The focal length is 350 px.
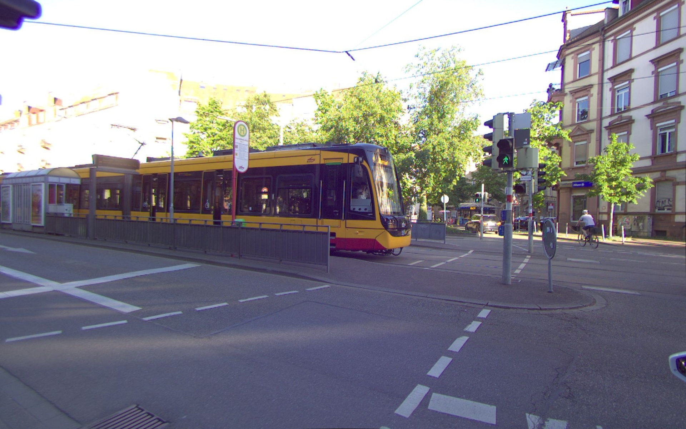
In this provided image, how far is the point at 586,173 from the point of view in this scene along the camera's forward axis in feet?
77.4

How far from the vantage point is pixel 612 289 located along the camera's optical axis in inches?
263

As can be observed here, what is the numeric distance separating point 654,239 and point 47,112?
8425cm

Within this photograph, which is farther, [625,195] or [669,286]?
[625,195]

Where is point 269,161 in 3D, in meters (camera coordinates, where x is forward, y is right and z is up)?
(11.61, -2.53, 1.76)

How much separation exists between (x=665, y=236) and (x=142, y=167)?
1195 inches

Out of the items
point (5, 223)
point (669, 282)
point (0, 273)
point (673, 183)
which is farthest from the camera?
point (673, 183)

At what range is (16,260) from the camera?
28.5 ft

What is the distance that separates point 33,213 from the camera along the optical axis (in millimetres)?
16007

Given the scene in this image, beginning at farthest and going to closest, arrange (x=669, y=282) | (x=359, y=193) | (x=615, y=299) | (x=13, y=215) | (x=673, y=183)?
(x=673, y=183)
(x=13, y=215)
(x=359, y=193)
(x=669, y=282)
(x=615, y=299)

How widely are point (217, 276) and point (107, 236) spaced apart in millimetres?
8846

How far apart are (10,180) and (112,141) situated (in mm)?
38358

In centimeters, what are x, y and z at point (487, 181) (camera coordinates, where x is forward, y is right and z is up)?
(5601, 2256, 547)

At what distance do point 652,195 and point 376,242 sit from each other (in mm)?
24900

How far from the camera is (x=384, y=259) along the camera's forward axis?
10.1m

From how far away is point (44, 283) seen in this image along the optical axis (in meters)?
6.47

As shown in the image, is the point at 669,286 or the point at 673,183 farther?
the point at 673,183

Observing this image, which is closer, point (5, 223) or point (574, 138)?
point (5, 223)

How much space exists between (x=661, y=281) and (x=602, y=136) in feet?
83.8

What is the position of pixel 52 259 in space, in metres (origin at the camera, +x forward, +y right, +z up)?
(8.73, -7.27, -1.02)

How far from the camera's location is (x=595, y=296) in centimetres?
593

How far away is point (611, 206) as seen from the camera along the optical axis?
2753 centimetres

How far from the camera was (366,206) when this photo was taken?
33.1 feet
